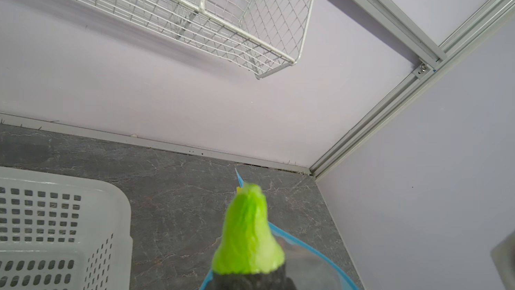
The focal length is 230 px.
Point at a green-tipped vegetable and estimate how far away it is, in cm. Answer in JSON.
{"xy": [245, 236], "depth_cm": 6.6}
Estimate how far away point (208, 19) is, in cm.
19.2
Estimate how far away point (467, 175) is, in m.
0.465
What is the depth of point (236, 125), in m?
0.533
